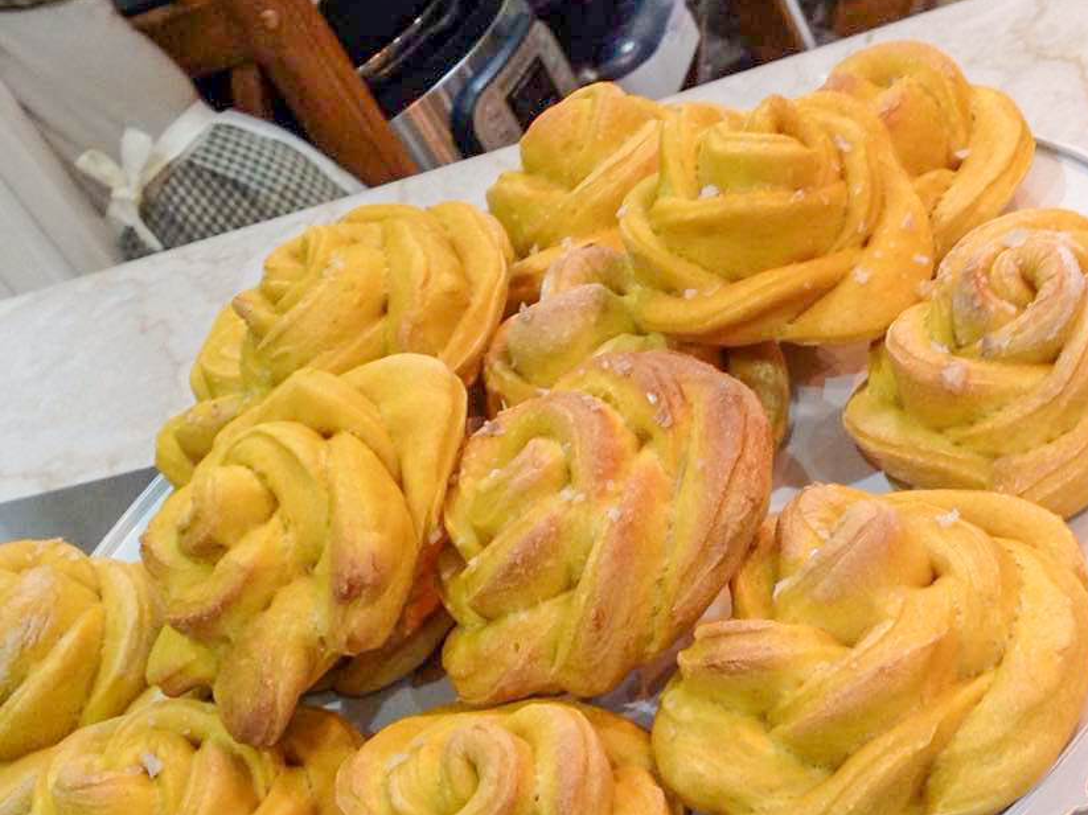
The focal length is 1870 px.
Query: open gripper how much for the wooden slat at pixel [196, 36]?
Result: About 0.05 meters
Query: Find the depth of the checkered cloth at pixel [228, 186].
Result: About 1.25 meters
